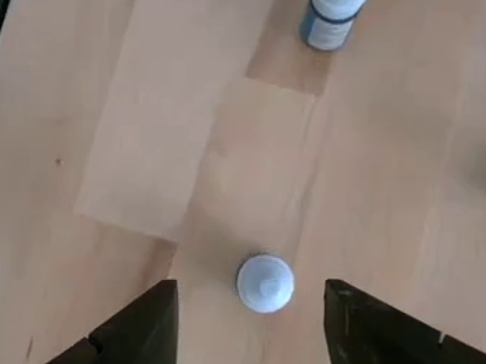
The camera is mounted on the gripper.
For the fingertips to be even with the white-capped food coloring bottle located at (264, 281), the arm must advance 20 millimeters.
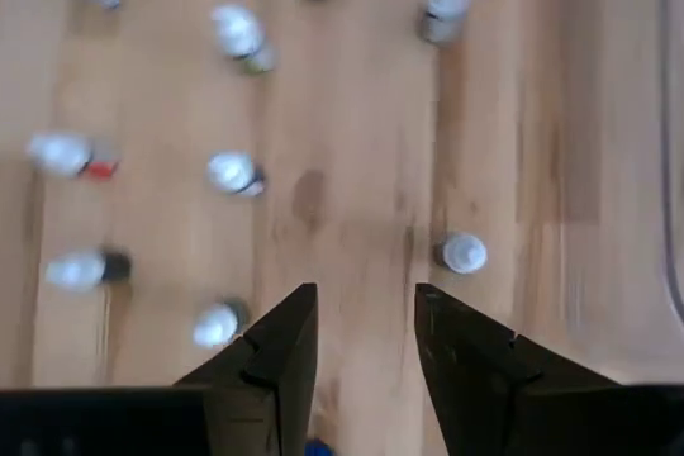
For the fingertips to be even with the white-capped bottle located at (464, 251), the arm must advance 66 millimeters.
